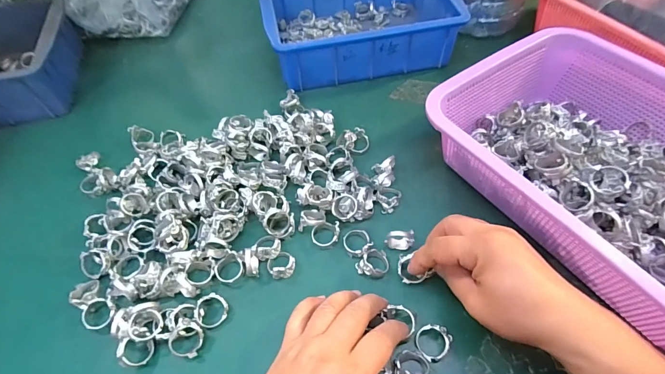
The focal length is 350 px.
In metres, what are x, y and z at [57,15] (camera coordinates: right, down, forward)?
(-0.358, -0.223, 0.459)

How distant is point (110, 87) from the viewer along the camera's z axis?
0.48 metres

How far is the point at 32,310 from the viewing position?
304 millimetres

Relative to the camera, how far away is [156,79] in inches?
19.46

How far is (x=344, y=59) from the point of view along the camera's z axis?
43.3 centimetres

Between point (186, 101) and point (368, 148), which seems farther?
point (186, 101)

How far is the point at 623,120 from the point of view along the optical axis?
0.37m

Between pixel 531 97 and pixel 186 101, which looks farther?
pixel 186 101

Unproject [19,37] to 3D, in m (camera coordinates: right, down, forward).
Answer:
(-0.481, -0.231, 0.542)

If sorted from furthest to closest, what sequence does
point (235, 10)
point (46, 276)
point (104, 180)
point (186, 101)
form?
point (235, 10) → point (186, 101) → point (104, 180) → point (46, 276)

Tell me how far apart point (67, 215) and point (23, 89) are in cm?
17.0

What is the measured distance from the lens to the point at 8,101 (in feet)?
1.35

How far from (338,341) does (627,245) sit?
0.24 meters

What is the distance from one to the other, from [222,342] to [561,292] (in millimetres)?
252

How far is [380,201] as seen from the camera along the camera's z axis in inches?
13.75

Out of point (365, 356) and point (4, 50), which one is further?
point (4, 50)

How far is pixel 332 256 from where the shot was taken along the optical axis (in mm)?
326

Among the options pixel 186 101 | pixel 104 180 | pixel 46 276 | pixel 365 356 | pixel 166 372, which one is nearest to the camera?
pixel 365 356

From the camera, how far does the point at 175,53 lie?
52.7 centimetres

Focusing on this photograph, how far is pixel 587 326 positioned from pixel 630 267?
53 millimetres

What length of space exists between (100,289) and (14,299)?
7.9 cm

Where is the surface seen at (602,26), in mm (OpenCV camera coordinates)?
(303, -180, 395)

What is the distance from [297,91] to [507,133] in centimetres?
25.3
